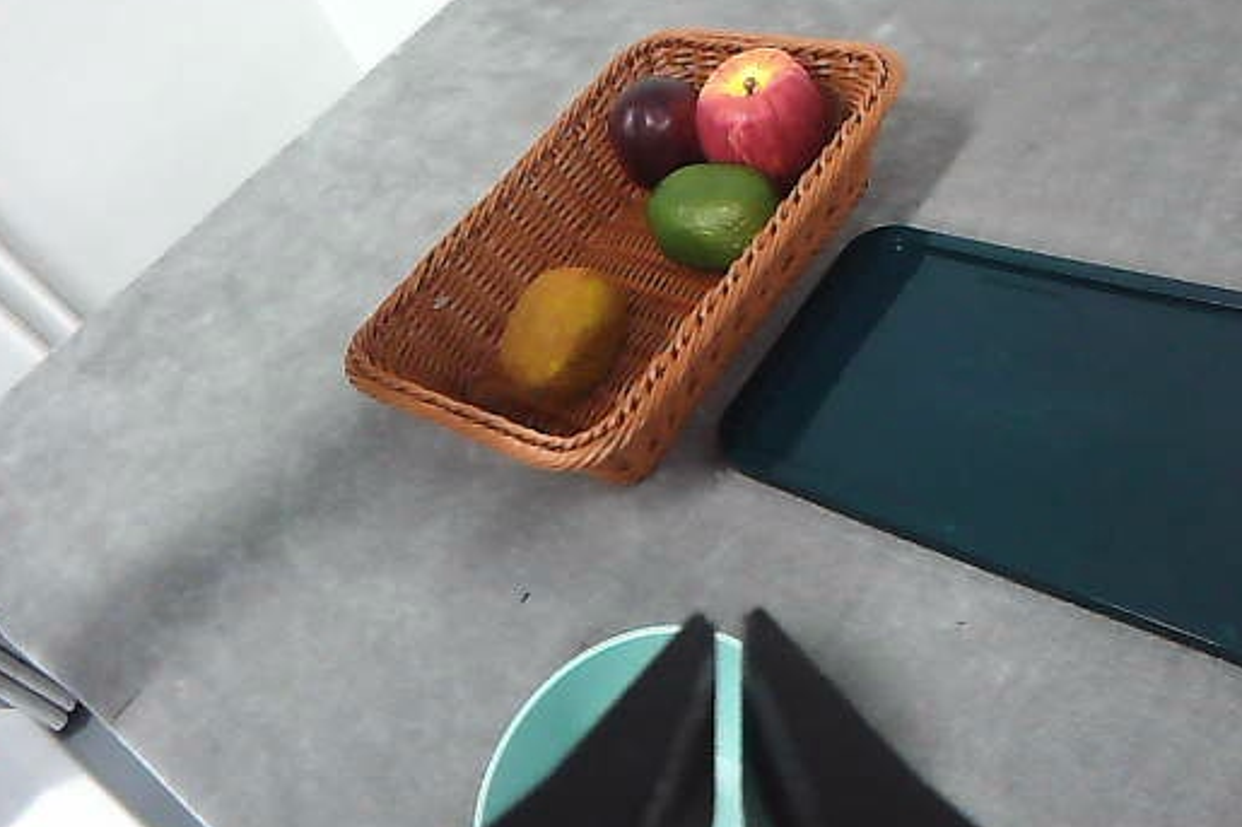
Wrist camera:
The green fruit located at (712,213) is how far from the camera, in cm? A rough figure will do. 54 centimeters
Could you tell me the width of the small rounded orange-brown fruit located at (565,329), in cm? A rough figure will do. 5 centimeters
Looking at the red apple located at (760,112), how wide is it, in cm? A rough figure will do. 7 centimeters
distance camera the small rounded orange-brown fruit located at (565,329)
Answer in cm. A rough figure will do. 53 centimeters
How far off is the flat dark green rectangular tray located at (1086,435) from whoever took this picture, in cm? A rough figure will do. 45 centimeters
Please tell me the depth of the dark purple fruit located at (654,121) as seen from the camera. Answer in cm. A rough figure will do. 59 centimeters
